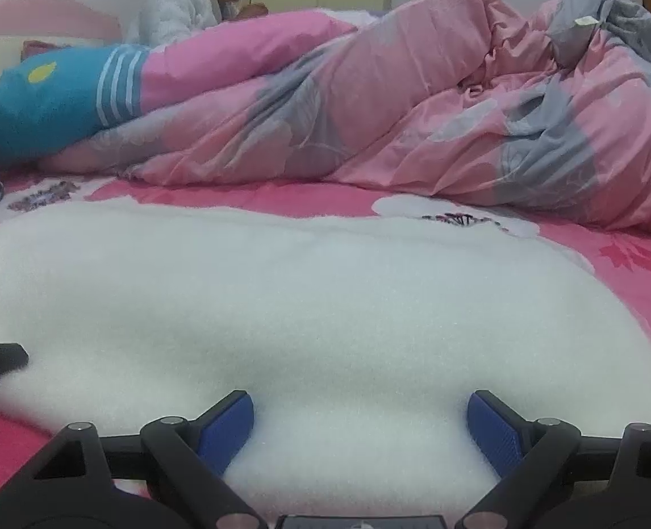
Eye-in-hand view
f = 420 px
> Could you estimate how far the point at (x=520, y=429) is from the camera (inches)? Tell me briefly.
The camera depth at the point at (x=520, y=429) is 3.6 inches.
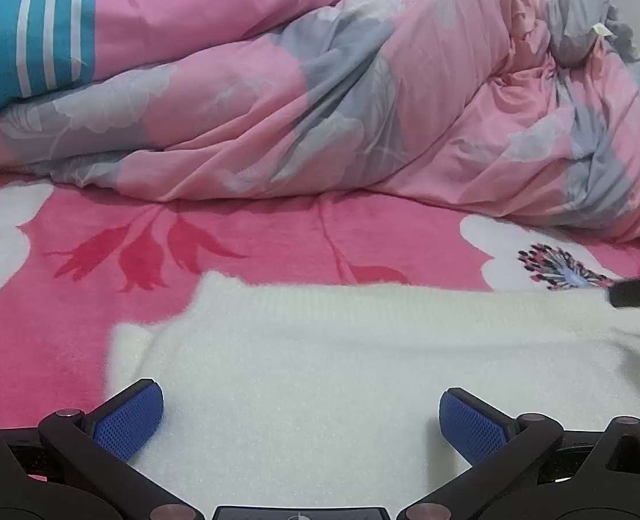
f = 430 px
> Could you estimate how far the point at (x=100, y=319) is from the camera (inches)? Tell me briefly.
The camera depth at the point at (x=100, y=319) is 8.6 inches.
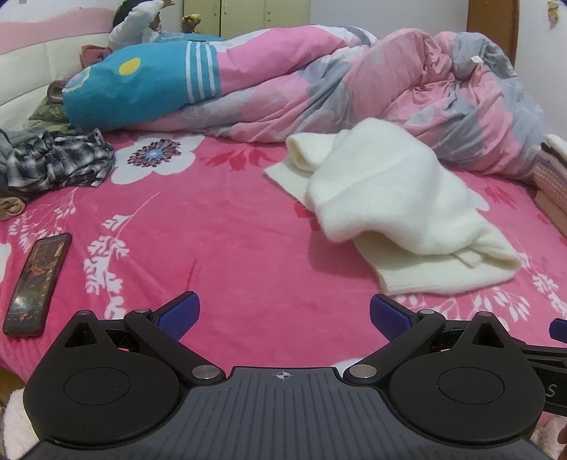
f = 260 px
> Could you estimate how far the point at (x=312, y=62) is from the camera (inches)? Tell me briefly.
The camera depth at the point at (x=312, y=62) is 22.7 inches.
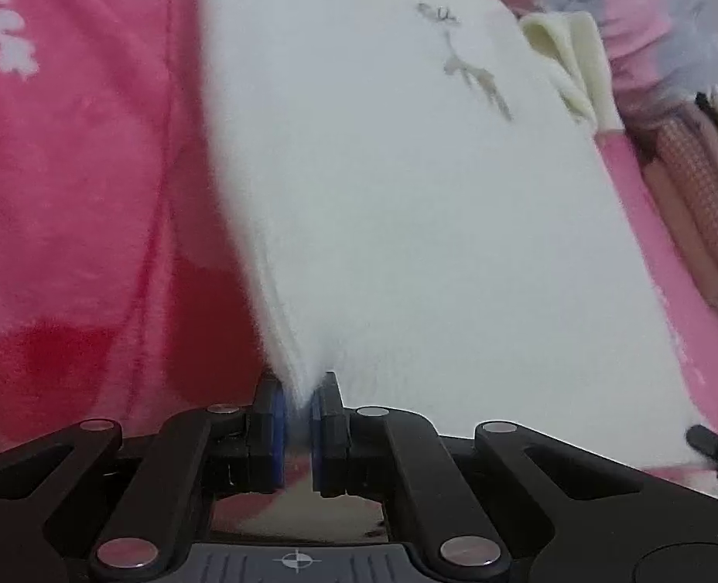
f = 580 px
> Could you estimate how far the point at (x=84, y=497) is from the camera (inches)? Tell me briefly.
The camera depth at the point at (x=84, y=497) is 2.9 inches.
